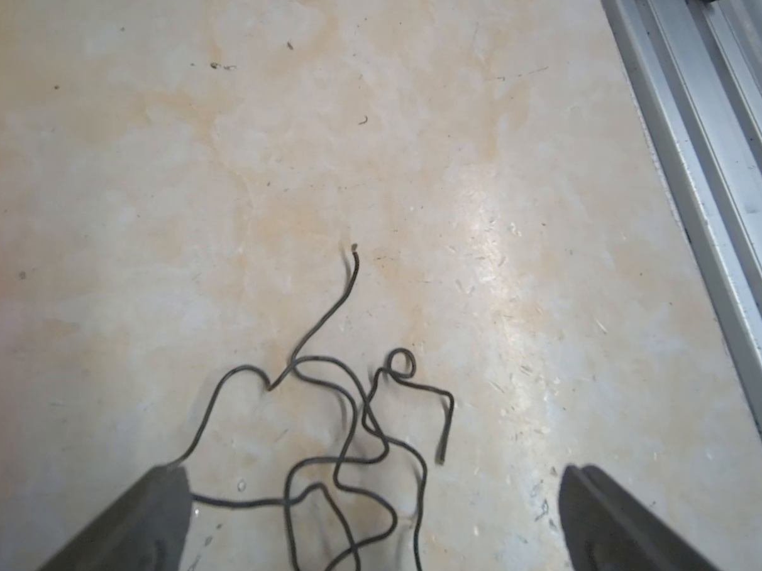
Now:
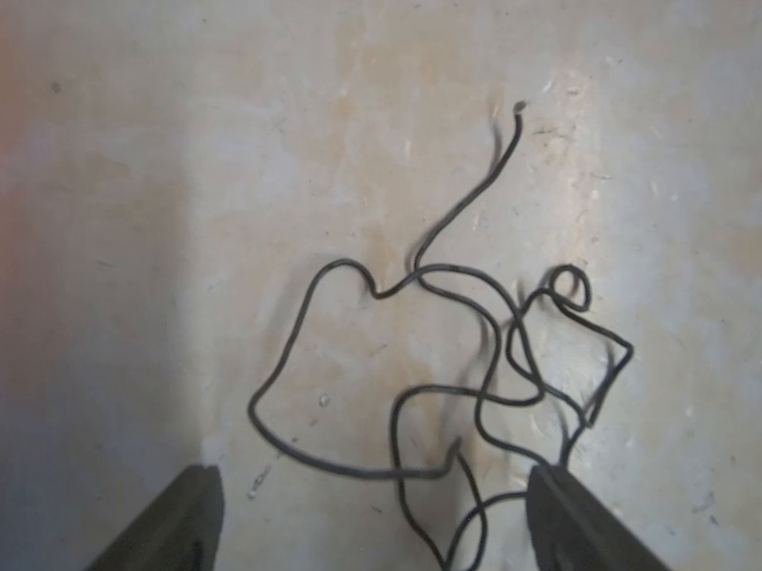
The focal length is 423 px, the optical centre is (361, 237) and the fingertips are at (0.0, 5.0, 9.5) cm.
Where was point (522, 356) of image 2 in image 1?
[369, 419]
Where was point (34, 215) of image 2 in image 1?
out of view
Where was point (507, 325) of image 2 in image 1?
[359, 397]
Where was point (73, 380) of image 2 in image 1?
[24, 509]
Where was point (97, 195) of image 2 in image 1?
[52, 350]
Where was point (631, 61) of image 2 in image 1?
[428, 207]
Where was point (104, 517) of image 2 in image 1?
out of view
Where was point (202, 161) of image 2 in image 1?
[137, 312]
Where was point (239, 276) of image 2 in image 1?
[168, 395]
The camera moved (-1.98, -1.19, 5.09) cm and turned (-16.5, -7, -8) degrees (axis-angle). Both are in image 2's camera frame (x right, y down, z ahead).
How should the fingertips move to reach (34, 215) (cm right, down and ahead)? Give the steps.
Match in image 1: out of view, so can't triangulate
Depth by eye ≈ 11.8 cm
Right of the camera = (x − centre x) × depth ÷ focal length = (34 − 361) × 11.8 ÷ 423 = -9.1 cm
Down from the camera = (y − centre y) × depth ÷ focal length = (215 − 237) × 11.8 ÷ 423 = -0.6 cm
Offset = (right, down, depth) − fingertips = (-9.1, -0.6, 11.8) − (0.0, 5.0, 9.5) = (-9.1, -5.6, 2.3) cm
If I closed now, would that point be between the fingertips? no
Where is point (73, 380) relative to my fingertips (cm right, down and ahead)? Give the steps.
Match in image 1: (24, 509)
Lens distortion: small, but non-square pixels can throw off triangulation
Depth by eye ≈ 11.7 cm
Right of the camera ≈ -8.0 cm
Down from the camera ≈ 3.7 cm
Offset = (right, down, depth) − fingertips = (-8.0, 3.7, 11.7) − (0.0, 5.0, 9.5) = (-8.0, -1.3, 2.2) cm
If I closed now, would that point be between the fingertips? no
